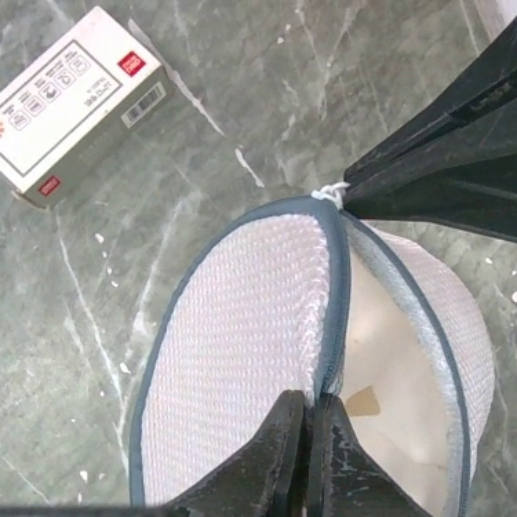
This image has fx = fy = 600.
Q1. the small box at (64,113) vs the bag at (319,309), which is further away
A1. the small box

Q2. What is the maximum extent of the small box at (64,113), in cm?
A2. about 11.0 cm

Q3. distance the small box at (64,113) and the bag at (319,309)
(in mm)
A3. about 263 mm

